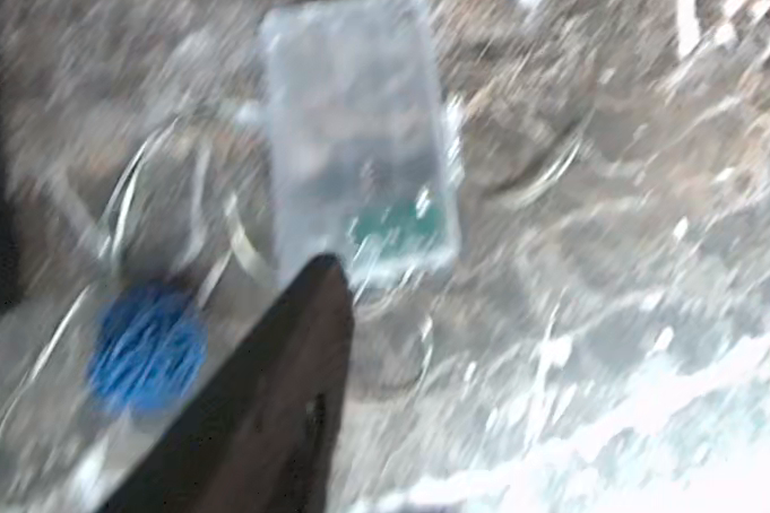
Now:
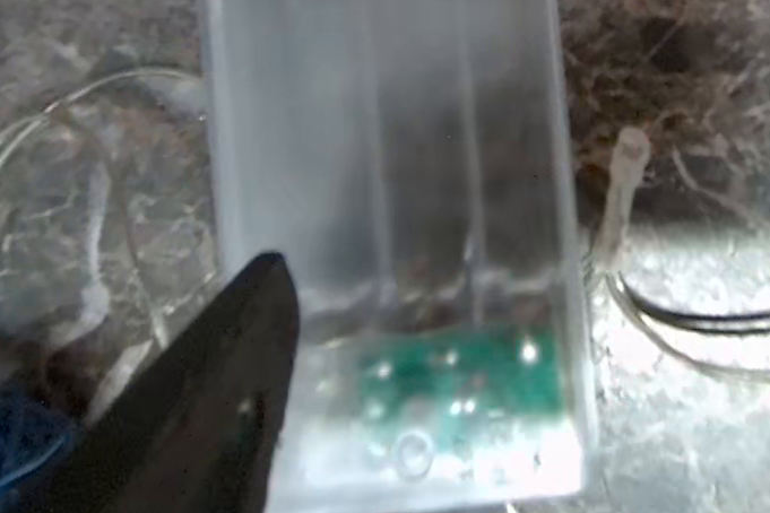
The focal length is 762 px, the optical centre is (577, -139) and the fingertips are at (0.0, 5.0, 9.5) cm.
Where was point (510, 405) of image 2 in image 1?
[419, 224]
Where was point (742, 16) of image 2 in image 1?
[521, 31]
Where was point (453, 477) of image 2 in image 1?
[394, 263]
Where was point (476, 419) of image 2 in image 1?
[403, 233]
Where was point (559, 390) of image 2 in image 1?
[443, 218]
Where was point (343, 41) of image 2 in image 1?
[330, 68]
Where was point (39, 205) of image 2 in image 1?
[164, 188]
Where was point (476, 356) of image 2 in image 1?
[397, 211]
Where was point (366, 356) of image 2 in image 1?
[348, 217]
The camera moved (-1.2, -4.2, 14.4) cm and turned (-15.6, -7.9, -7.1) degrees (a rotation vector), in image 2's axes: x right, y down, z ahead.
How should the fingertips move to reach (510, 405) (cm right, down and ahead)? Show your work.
In image 1: (419, 224)
Lens distortion: small
With the camera's turn undone = (419, 224) rotated by (15.6, 7.9, 7.1) degrees = (508, -24)
Parallax in y = -24 - 405 = -429 px
Pixels from centre = -24 - (-139) = 115 px
Depth = (focal length * move down - pixels from centre * move ahead) / parallax = (762 * (-4.2) - 115 * 14.4) / (-429) = (-3200.4 - 1656) / (-429) = -4856.4 / (-429) = 11.3 cm
Right of the camera ~ -1.0 cm
Down from the camera ~ 7.6 cm
From the fingertips = (right, down, depth) - fingertips = (-1.0, 7.6, 11.3) - (0.0, 5.0, 9.5) = (-1.0, 2.6, 1.8) cm
Would closing now pinch that exact spot? no
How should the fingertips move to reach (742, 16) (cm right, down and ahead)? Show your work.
In image 1: (521, 31)
Lens distortion: small
With the camera's turn undone = (521, 31) rotated by (15.6, 7.9, 7.1) degrees = (619, -181)
Parallax in y = -181 - 16 = -197 px
Pixels from centre = -181 - (-139) = -42 px
Depth = (focal length * move down - pixels from centre * move ahead) / parallax = (762 * (-4.2) - (-42) * 14.4) / (-197) = (-3200.4 - (-604.8)) / (-197) = -2595.6 / (-197) = 13.2 cm
Right of the camera ~ 2.9 cm
Down from the camera ~ 2.5 cm
From the fingertips = (right, down, depth) - fingertips = (2.9, 2.5, 13.2) - (0.0, 5.0, 9.5) = (2.9, -2.5, 3.7) cm
Would closing now pinch that exact spot? no
